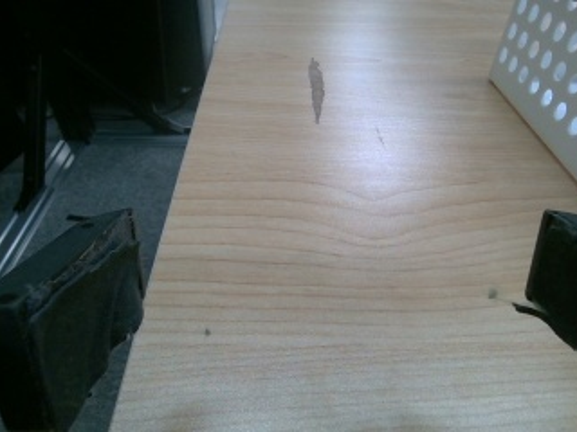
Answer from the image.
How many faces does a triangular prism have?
A triangular prism has five faces.

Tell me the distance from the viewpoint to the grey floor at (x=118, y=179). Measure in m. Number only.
1.079

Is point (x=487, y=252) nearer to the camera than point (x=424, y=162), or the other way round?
point (x=487, y=252)

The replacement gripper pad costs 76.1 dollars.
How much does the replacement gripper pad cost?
The replacement gripper pad costs 76.1 dollars.

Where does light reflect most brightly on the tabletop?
Near the upper middle

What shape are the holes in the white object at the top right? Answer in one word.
Round

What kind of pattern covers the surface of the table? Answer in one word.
Woodgrain

